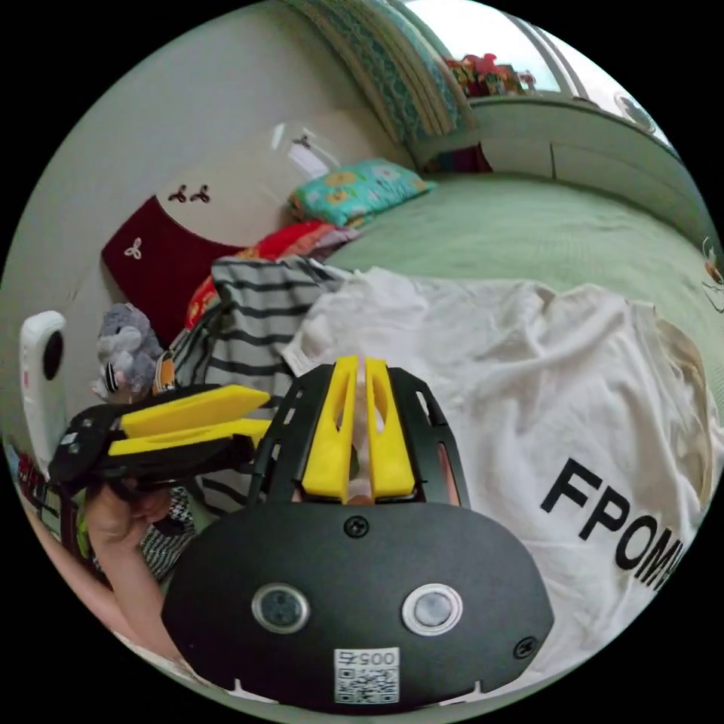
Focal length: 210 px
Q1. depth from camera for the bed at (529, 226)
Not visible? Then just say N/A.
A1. 33.2 centimetres

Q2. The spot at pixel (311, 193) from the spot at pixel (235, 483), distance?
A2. 101.4 centimetres

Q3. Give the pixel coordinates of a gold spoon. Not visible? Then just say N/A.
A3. N/A

